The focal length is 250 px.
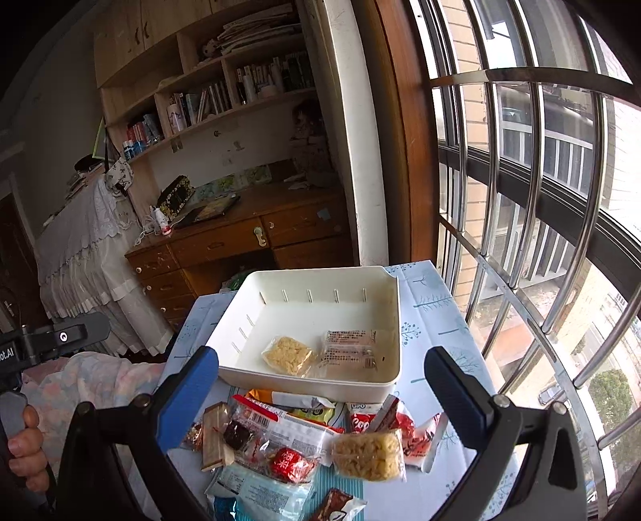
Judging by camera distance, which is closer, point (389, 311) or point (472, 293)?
point (389, 311)

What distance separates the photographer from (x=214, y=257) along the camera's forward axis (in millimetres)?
1055

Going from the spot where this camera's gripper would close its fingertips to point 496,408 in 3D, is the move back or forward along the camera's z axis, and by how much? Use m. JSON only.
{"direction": "back", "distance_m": 0.071}

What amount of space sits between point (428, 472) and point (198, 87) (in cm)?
166.4

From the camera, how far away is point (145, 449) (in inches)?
1.72

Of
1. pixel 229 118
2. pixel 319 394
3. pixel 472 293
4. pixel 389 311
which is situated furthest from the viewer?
pixel 229 118

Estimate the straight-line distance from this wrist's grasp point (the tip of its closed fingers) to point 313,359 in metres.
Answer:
0.301

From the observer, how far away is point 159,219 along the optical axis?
0.969m

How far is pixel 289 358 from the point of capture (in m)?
0.400

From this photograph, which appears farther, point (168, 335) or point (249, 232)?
point (168, 335)

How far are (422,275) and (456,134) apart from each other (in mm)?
394

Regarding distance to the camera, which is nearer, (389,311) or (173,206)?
(389,311)

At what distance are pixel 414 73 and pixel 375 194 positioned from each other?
385 mm

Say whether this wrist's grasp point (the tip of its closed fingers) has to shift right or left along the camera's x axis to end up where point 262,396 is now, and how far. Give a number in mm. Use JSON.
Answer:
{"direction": "left", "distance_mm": 89}

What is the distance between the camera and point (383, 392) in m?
0.285

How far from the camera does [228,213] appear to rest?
40.16 inches

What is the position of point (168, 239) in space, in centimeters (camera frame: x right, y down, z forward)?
(-72.1, -17.4, 98.8)

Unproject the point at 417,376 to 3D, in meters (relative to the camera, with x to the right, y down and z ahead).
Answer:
(0.155, 0.162, 0.353)

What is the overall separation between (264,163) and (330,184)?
54.8 centimetres

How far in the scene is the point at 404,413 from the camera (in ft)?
0.820

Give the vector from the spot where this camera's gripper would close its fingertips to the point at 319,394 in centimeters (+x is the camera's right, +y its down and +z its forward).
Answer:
(-0.4, 13.0, 18.8)

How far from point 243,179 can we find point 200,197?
0.326 meters

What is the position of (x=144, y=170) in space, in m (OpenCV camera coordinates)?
(-1.123, -0.666, 1.151)

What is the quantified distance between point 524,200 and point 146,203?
1733 millimetres

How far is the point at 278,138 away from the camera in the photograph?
1.225m

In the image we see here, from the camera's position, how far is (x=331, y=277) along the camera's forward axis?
1.625ft

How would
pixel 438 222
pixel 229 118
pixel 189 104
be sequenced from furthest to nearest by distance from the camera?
pixel 229 118, pixel 189 104, pixel 438 222
